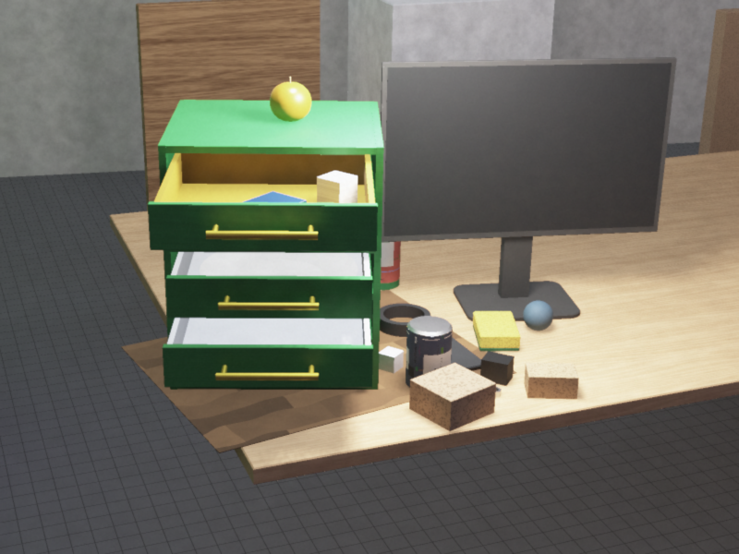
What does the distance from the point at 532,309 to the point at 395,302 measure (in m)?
0.28

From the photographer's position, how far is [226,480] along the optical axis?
9.959 feet

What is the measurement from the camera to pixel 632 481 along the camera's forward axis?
3064 millimetres

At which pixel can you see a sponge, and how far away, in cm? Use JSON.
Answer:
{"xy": [496, 331], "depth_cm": 213.2}

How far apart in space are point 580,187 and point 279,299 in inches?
28.51

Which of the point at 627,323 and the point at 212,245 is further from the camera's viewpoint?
the point at 627,323

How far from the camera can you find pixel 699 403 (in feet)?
11.37

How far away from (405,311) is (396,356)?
23.0 cm

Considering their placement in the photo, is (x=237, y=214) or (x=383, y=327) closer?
(x=237, y=214)

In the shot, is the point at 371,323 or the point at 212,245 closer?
the point at 212,245

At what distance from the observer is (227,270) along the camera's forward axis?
1.97 meters

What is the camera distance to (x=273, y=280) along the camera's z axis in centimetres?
179.6

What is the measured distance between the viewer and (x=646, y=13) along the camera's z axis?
5759mm

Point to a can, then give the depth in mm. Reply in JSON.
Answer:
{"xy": [427, 345], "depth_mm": 1939}

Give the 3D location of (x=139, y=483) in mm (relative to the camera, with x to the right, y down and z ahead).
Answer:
(-577, 517, 3016)

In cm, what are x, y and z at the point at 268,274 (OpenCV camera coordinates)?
(-16.5, -0.4, 196.8)

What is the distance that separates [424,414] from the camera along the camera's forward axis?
1899 mm

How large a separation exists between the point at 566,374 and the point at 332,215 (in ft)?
1.84

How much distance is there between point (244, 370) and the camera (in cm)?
177.2
